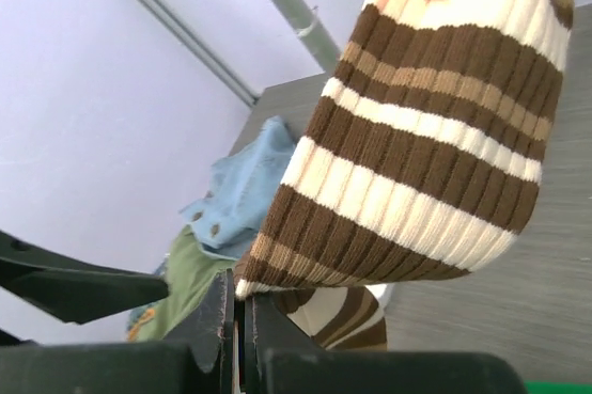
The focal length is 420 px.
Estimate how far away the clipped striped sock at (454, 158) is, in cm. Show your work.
Physical size: about 6.7 cm
Edges: (319, 97), (536, 196)
Size in pixels = sqrt((536 - 319)^2 + (196 - 97)^2) = 239 px
Depth = focal length * physical size / size in pixels = 420 * 6.7 / 239 = 11.8 cm
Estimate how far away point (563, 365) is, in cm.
33.9
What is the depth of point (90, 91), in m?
0.81
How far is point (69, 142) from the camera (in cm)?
80.0
